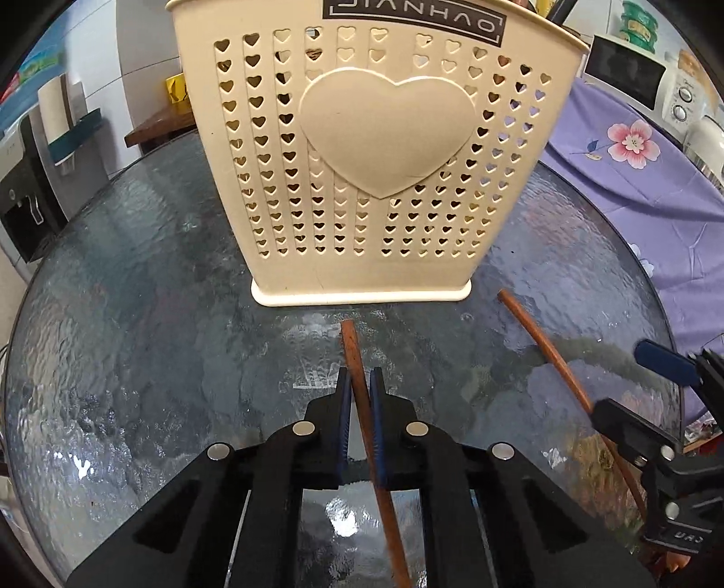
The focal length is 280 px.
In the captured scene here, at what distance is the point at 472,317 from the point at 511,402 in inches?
2.25

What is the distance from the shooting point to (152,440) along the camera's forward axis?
4.00 inches

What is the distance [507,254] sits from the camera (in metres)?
0.197

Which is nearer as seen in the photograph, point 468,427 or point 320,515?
point 320,515

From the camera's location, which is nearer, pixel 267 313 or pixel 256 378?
pixel 256 378

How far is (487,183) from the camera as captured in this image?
0.320ft

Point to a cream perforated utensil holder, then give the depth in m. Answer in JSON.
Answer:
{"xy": [371, 149], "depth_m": 0.083}

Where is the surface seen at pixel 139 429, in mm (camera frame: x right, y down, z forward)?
(-121, 68, 103)

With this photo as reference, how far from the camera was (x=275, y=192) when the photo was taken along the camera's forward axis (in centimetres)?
9.6

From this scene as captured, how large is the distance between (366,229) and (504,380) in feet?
0.360

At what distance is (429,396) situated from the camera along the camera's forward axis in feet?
0.429

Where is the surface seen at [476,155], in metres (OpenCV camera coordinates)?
(0.042, -0.055, 0.086)

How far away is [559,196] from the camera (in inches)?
11.06

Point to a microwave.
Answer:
[628, 72]

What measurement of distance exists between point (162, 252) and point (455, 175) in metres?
0.212

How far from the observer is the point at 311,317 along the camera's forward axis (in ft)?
0.502

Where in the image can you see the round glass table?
(135, 317)

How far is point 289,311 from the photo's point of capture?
154 mm

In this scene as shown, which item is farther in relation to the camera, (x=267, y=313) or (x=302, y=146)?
(x=267, y=313)

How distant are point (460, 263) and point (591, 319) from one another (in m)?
0.139
